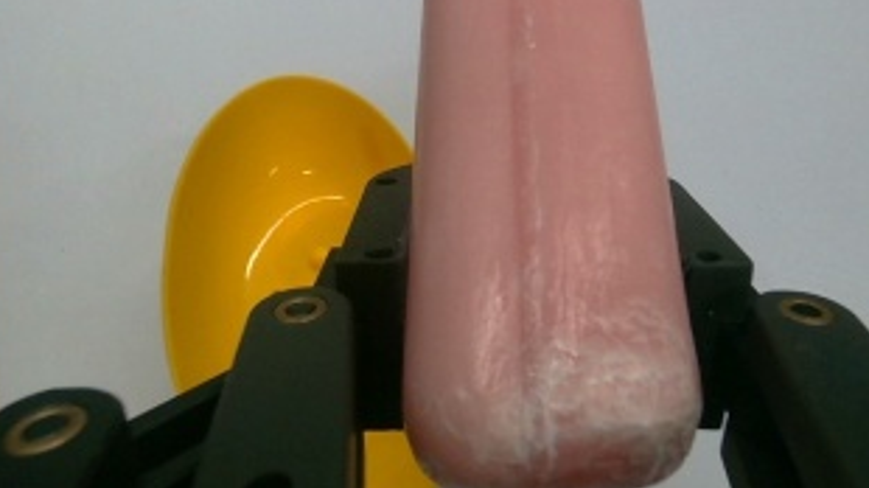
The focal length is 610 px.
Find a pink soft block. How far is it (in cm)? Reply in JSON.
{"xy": [556, 396], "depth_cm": 6.8}
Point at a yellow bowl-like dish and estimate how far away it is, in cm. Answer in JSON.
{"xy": [295, 144], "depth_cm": 18.1}
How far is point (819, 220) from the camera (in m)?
0.227
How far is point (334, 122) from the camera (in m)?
0.180
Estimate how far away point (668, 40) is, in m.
0.265
